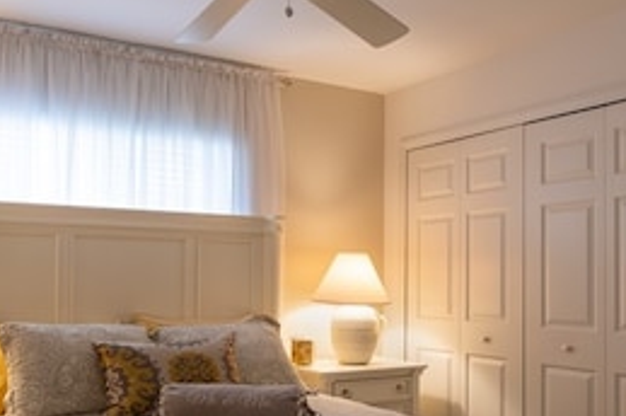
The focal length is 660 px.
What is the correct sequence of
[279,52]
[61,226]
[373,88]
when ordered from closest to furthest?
1. [61,226]
2. [279,52]
3. [373,88]

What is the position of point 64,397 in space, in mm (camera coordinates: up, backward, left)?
(-741, -2462, 968)

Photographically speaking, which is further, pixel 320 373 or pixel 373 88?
pixel 373 88

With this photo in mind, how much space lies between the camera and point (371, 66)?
13.3ft

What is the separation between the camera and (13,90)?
3280 mm

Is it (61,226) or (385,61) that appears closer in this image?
(61,226)

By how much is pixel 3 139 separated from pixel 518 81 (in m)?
2.69

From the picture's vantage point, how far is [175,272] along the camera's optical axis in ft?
11.3

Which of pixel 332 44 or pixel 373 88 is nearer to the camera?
pixel 332 44

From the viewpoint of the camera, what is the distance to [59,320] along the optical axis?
3.09 m

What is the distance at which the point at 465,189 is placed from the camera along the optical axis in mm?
3962

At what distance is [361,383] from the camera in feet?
11.9

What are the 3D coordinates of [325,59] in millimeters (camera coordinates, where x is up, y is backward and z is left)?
(826, -3909, -59)

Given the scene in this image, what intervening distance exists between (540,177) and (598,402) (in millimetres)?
1162

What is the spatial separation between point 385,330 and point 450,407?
0.70 metres

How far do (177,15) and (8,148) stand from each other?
3.47ft

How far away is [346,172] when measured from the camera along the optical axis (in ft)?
14.5

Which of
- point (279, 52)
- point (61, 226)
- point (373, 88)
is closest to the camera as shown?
point (61, 226)

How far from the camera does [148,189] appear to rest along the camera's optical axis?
3.60m

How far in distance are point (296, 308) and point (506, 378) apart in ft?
4.30

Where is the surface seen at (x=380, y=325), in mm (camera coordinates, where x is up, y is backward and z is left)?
(-733, -4032, -407)

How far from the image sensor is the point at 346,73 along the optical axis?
419 centimetres

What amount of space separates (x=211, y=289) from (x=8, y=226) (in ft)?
3.48
